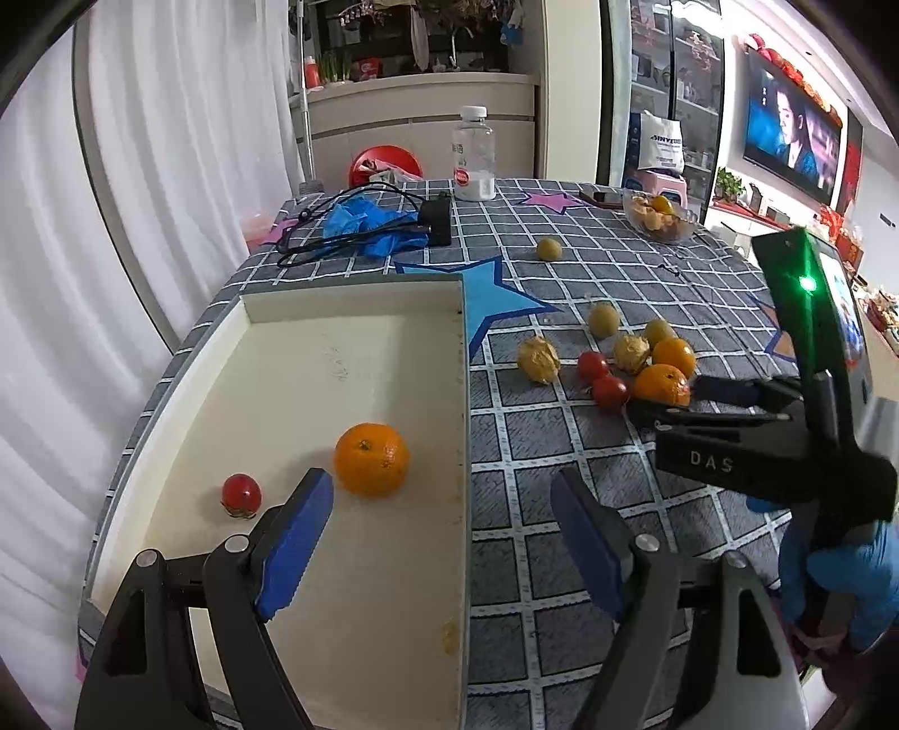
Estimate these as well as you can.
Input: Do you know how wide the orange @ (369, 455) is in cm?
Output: 3.7 centimetres
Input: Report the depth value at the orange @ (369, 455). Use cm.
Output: 15.7 centimetres
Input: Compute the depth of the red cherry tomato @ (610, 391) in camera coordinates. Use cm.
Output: 19.7 centimetres
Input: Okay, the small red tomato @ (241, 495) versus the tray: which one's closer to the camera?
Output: The tray
